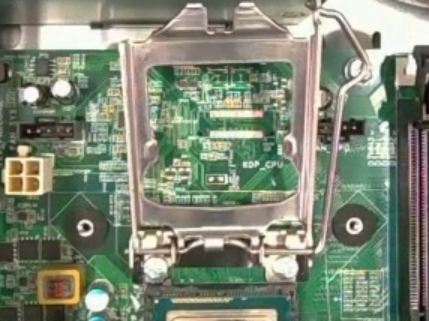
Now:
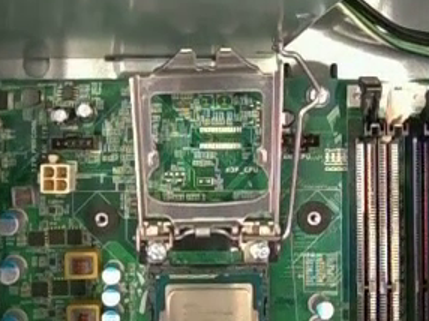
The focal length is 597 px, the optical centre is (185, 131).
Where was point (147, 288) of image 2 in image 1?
[143, 315]
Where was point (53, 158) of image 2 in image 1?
[23, 149]
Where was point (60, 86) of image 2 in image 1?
[33, 58]
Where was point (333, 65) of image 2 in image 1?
[376, 34]
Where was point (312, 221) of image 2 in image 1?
[352, 229]
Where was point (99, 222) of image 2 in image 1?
[82, 232]
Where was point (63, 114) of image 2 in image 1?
[35, 93]
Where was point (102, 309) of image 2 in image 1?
out of view
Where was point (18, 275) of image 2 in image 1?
out of view
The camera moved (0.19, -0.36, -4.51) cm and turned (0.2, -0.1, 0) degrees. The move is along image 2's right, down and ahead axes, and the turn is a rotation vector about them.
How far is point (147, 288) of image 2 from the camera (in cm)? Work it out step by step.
Match in image 1: (143, 315)
Lens distortion: small
Corrected for the turn = (143, 315) rotated by (-0.2, 0.1, 0) degrees = (144, 317)
Parallax in y = 317 - 288 = 29 px
Pixels from centre = 317 - 131 = 186 px
Depth = (focal length * move down - pixels from centre * move ahead) / parallax = (597 * (-0.36) - 186 * (-4.51)) / 29 = (-214.92 - (-838.86)) / 29 = 623.94 / 29 = 21.5 cm
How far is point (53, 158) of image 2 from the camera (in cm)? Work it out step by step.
Match in image 1: (23, 149)
Lens distortion: small
Corrected for the turn = (23, 149) rotated by (-0.2, 0.1, 0) degrees = (24, 151)
Parallax in x = 24 - 53 = -29 px
Pixels from centre = 24 - 185 = -161 px
Depth = (focal length * move right - pixels from centre * move ahead) / parallax = (597 * 0.19 - (-161) * (-4.51)) / (-29) = (113.43 - 726.11) / (-29) = -612.68 / (-29) = 21.1 cm
